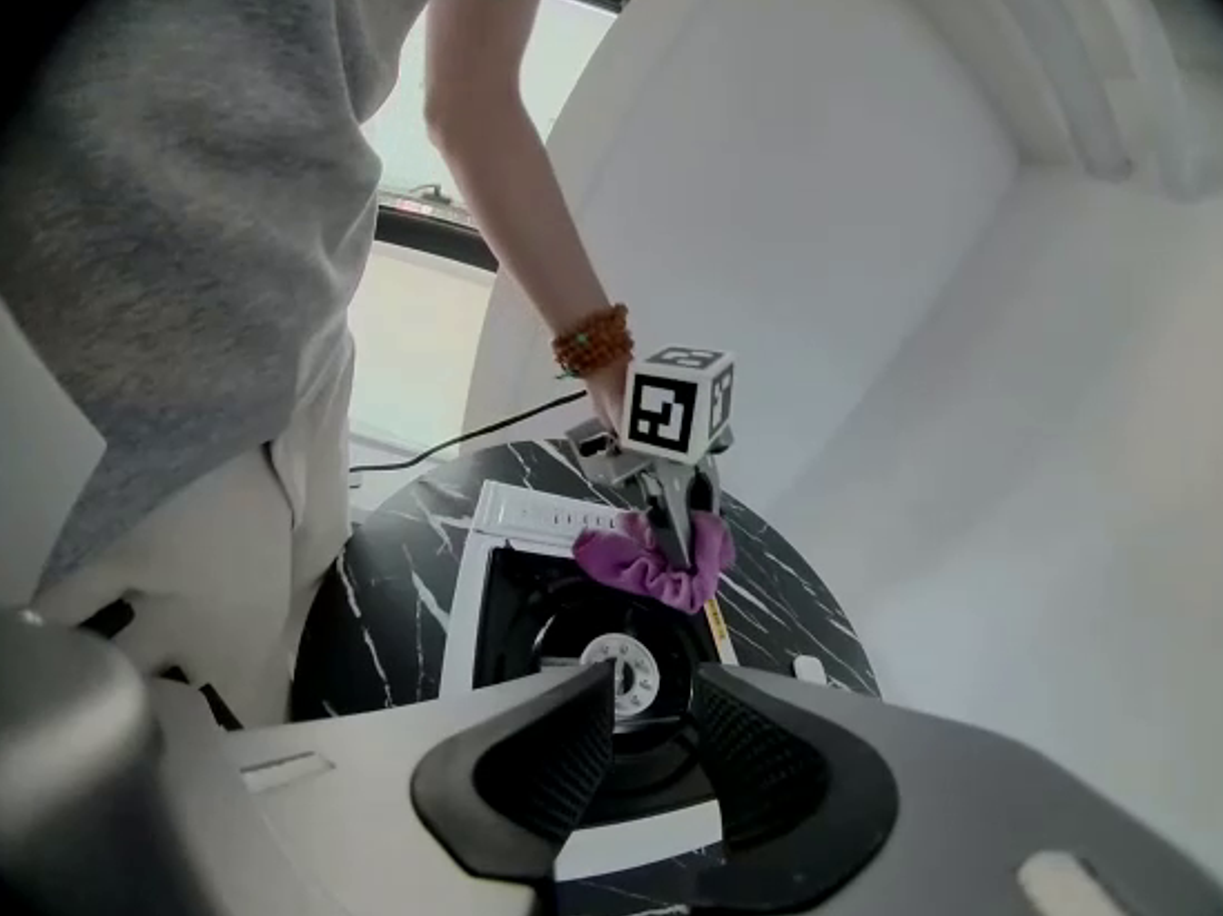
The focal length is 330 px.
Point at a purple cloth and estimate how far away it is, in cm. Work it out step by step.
Position in the image: (622, 560)
Edges: (578, 562), (731, 562)
Apparent span = 731 - 578 = 153 px
Physical span ≈ 14.6 cm
Distance from the camera = focal length · physical span / apparent span = 330 · 14.6 / 153 = 31.5 cm
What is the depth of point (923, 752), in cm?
4.6
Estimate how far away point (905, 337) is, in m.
0.820
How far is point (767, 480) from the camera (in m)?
1.142
